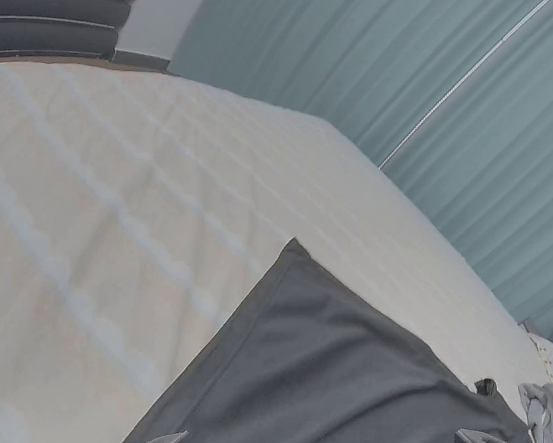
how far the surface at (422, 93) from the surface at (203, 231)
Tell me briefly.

The Euclidean distance from the surface at (422, 93) to the surface at (203, 231) measures 150 cm.

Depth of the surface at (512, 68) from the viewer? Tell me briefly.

From the lens, the surface at (512, 68) is about 110 cm away.

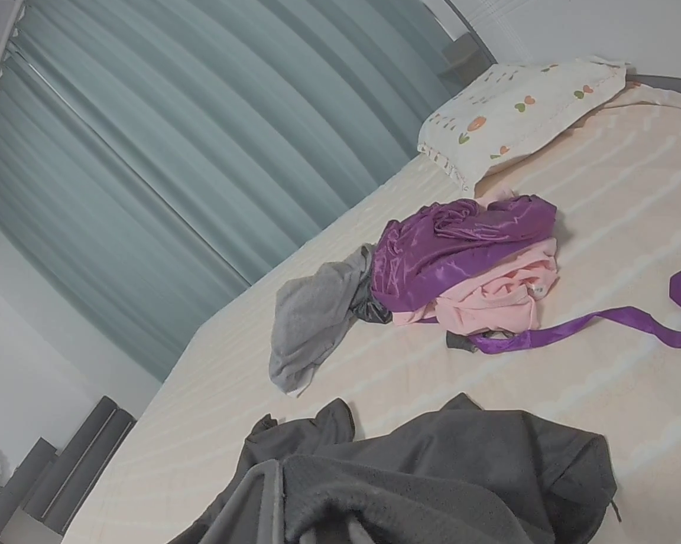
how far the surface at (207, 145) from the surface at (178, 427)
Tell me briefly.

The Euclidean distance from the surface at (207, 145) to the surface at (178, 427) measures 138 cm.

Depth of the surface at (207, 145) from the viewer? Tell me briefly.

From the lens, the surface at (207, 145) is about 148 cm away.

